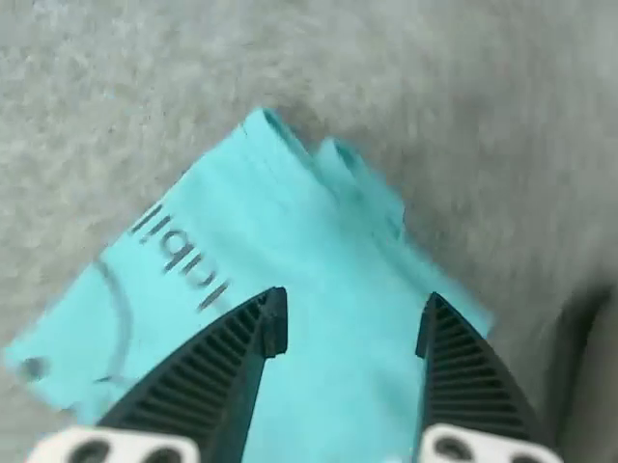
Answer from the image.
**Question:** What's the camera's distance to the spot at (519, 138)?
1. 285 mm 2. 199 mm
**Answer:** 2

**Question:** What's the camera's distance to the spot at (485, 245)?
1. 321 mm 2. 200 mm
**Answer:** 2

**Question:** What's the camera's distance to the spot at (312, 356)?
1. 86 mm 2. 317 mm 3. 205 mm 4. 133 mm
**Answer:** 3

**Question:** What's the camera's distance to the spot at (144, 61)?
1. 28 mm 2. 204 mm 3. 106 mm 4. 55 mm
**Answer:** 2

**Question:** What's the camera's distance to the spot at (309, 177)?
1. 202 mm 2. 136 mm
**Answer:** 1

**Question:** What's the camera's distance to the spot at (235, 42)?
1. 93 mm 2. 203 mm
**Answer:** 2

